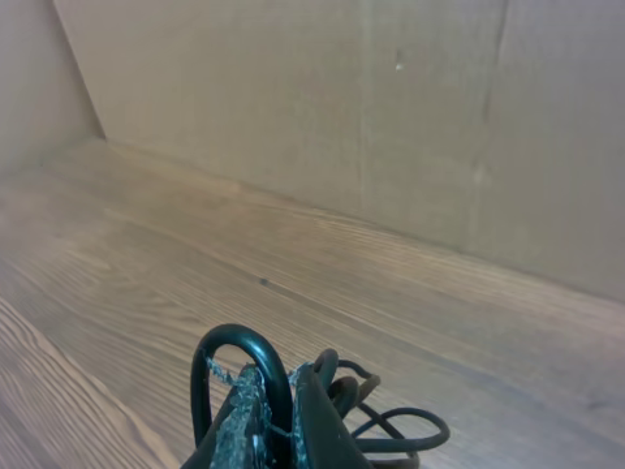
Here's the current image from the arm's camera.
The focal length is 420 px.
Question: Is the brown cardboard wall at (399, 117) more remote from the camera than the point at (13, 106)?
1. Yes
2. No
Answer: 2

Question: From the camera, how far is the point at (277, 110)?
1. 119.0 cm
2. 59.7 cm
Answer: 2

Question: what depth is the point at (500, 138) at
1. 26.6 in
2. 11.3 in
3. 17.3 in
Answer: 3

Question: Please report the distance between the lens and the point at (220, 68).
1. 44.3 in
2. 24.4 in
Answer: 2

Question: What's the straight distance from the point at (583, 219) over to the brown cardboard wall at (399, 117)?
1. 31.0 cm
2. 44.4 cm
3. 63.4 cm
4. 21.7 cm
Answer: 4

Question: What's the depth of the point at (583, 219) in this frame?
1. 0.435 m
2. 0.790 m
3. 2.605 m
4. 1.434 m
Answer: 1

